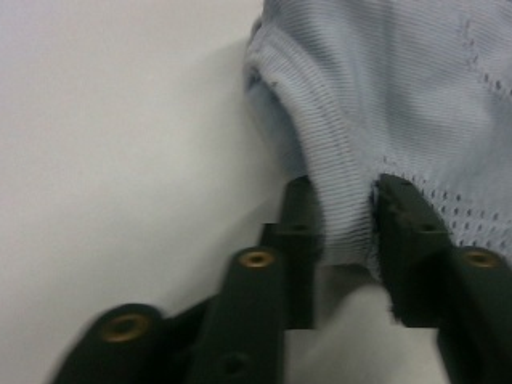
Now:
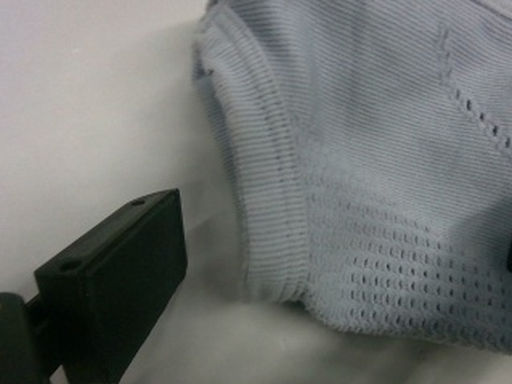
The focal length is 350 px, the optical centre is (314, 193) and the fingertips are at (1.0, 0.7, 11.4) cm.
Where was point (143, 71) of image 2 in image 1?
[203, 89]
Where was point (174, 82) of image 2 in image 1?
[228, 96]
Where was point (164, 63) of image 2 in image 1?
[218, 80]
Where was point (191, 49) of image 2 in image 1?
[243, 66]
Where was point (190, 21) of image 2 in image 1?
[237, 42]
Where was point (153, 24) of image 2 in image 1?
[207, 48]
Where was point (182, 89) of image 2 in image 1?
[236, 101]
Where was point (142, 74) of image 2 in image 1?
[202, 91]
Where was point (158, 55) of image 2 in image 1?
[213, 74]
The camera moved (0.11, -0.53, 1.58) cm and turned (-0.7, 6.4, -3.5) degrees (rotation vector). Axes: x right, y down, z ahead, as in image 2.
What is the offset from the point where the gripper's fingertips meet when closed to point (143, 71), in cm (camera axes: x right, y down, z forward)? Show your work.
In image 1: (203, 89)
Lens distortion: small
Without the rotation = (203, 89) rotated by (0.7, -6.4, 3.5) degrees = (165, 72)
Parallax in x = 165 - 143 = 22 px
Pixels from centre = 165 - 314 = -149 px
Depth = (focal length * move right - pixels from centre * move ahead) / parallax = (350 * 0.11 - (-149) * 1.58) / 22 = (38.5 - (-235.42)) / 22 = 273.92 / 22 = 12.5 cm
Right of the camera = (x - centre x) * depth / focal length = (143 - 314) * 12.5 / 350 = -6.1 cm
Down from the camera = (y - centre y) * depth / focal length = (71 - 193) * 12.5 / 350 = -4.4 cm
From the fingertips = (right, down, depth) - fingertips = (-6.1, -4.4, 12.5) - (1.0, 0.7, 11.4) = (-7.1, -5.1, 1.1) cm
Between the fingers? no
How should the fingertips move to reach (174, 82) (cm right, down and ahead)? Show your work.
In image 1: (228, 96)
Lens distortion: small, but the parallax is too slight for a reliable depth
Depth by eye: about 12.1 cm
Right of the camera = (x - centre x) * depth / focal length = (174 - 314) * 12.1 / 350 = -4.8 cm
Down from the camera = (y - centre y) * depth / focal length = (82 - 193) * 12.1 / 350 = -3.8 cm
From the fingertips = (right, down, depth) - fingertips = (-4.8, -3.8, 12.1) - (1.0, 0.7, 11.4) = (-5.8, -4.5, 0.7) cm
Between the fingers? no
